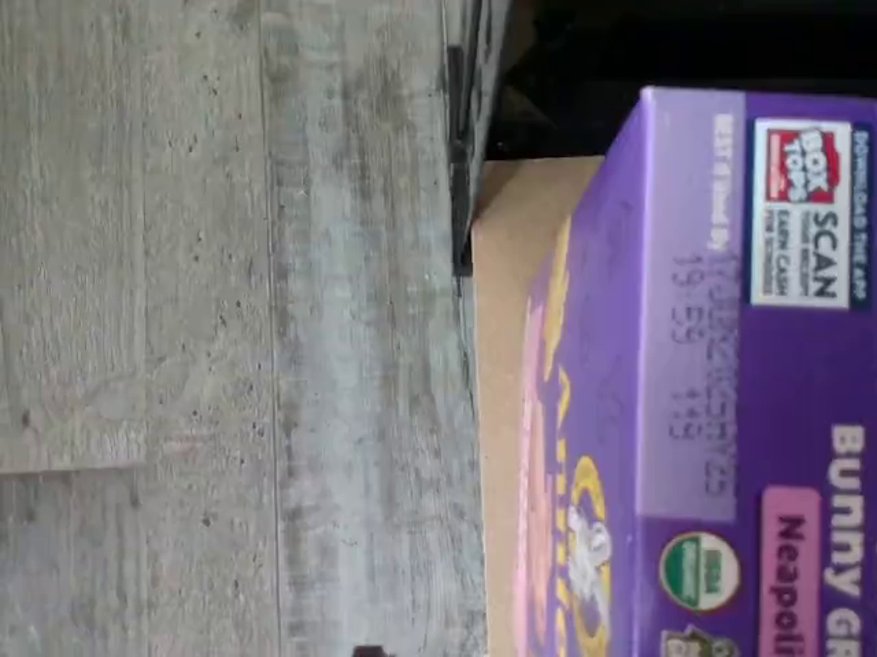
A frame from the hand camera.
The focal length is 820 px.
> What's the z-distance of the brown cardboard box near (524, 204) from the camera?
Around 0.314 meters
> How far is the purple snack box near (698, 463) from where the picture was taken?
Around 0.106 meters
